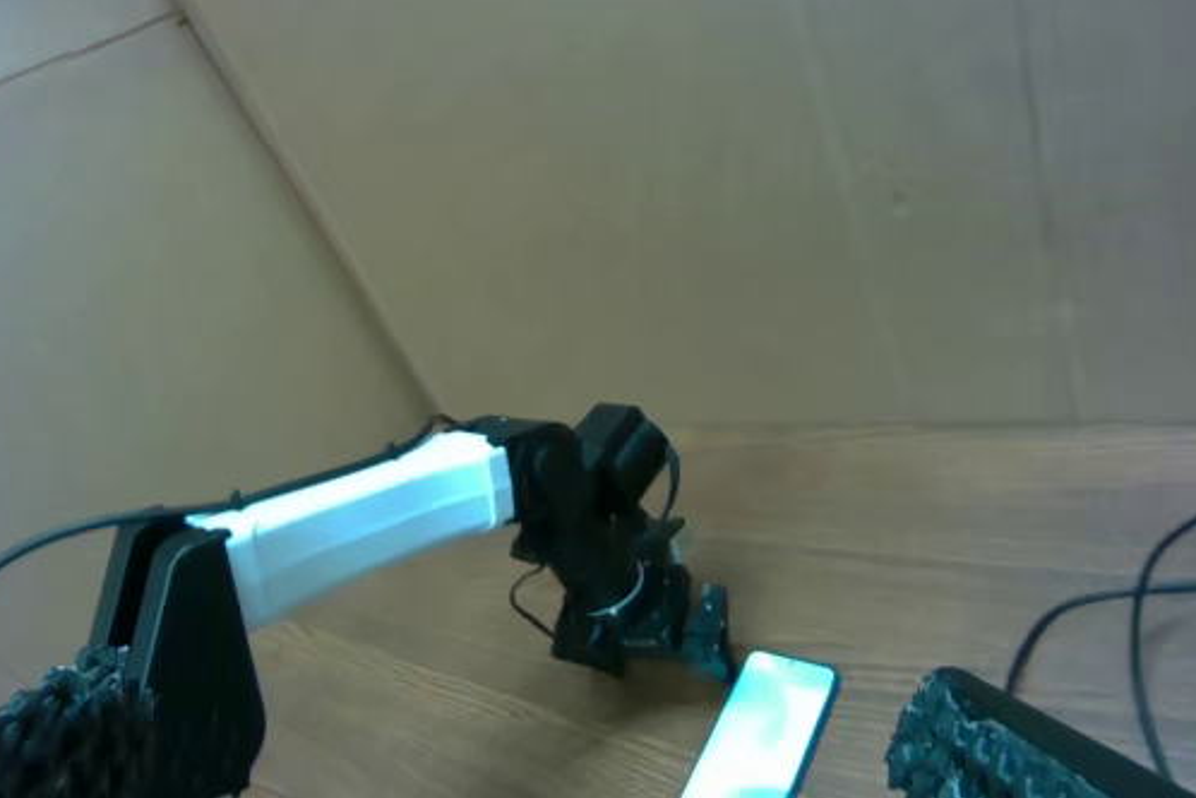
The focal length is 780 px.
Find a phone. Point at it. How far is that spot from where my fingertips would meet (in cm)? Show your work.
Where the fingertips would meet: at (539, 705), depth: about 9.5 cm
Phone: at (748, 772), depth: about 55.5 cm
Forward = object depth - fingertip depth = 55.5 - 9.5 = 46.0 cm
Right of the fingertips: about 14.8 cm
Down from the fingertips: about 21.8 cm
Total distance = sqrt(forward^2 + right^2 + down^2) = sqrt(46.0^2 + 14.8^2 + 21.8^2) = 53.0 cm
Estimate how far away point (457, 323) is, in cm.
104.5
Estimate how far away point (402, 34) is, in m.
0.79
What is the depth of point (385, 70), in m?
0.83
